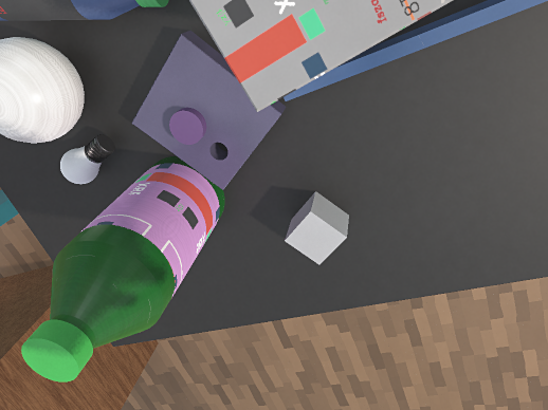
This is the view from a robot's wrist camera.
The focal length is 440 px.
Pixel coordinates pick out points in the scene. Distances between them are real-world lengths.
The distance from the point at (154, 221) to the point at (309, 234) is 11.3 cm.
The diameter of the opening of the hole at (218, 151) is 1.4 cm.
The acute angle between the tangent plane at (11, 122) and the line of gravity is 68°.
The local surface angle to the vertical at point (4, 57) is 38°.
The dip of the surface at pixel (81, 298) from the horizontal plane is 59°.
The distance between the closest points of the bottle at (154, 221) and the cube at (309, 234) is 5.7 cm.
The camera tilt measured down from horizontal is 60°.
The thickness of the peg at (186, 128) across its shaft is 2.5 cm.
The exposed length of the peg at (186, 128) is 0.8 cm.
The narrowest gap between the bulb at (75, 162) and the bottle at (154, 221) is 2.8 cm.
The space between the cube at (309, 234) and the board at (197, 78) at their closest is 5.8 cm.
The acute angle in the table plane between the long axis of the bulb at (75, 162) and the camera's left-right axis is 38°.
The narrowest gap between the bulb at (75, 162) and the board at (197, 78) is 3.2 cm.
